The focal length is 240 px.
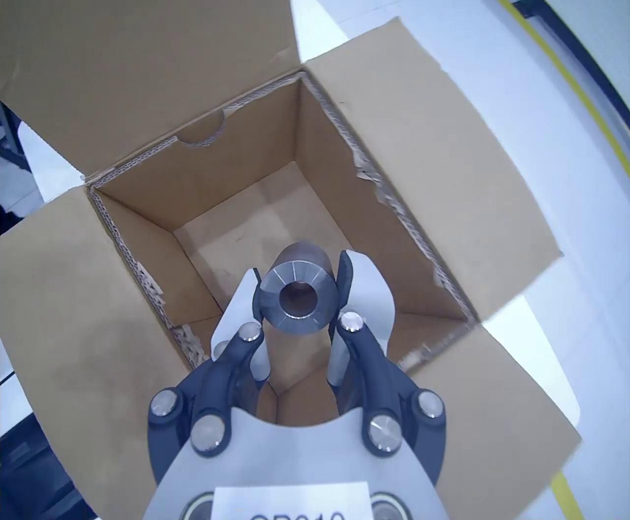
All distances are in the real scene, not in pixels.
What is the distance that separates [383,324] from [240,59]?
0.809 ft

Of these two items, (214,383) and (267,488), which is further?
(214,383)

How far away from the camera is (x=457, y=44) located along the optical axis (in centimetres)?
118.0

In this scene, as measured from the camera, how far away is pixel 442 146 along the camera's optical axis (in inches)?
8.94

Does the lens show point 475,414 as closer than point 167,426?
No

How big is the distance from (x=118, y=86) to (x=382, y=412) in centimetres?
26.3

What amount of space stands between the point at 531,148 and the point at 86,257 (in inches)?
71.11

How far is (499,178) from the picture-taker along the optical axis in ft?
0.750

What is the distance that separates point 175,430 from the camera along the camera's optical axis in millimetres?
67

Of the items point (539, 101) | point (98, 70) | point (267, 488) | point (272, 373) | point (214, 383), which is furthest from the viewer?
point (539, 101)

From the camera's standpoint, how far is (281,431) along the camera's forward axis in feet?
0.200

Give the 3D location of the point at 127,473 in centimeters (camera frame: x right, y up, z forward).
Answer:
(-13.6, -15.5, 17.0)

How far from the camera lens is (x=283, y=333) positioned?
1.151 feet

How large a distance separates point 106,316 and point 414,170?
297 mm

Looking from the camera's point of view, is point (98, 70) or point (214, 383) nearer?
point (214, 383)

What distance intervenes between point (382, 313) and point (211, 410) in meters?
0.069

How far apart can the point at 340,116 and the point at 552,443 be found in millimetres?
337

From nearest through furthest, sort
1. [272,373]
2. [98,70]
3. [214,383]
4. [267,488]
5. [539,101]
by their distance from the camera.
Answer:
[267,488], [214,383], [98,70], [272,373], [539,101]

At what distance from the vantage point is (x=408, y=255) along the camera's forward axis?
0.246 metres

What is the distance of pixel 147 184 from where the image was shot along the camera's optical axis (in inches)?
9.39

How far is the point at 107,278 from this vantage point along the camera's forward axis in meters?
0.187

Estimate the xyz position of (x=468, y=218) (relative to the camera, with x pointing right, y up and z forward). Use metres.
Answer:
(0.157, 0.047, 0.223)

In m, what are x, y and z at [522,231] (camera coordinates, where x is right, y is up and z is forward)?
(0.217, 0.037, 0.226)
